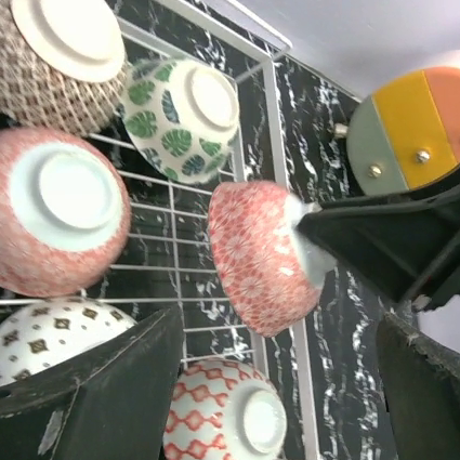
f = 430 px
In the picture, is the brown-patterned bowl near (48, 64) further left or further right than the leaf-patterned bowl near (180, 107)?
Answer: Left.
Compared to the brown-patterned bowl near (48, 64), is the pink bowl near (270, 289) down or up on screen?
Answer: Down.
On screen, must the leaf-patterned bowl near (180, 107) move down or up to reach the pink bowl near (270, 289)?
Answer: Down.
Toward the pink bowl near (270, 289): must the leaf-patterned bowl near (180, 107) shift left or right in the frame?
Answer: Right.
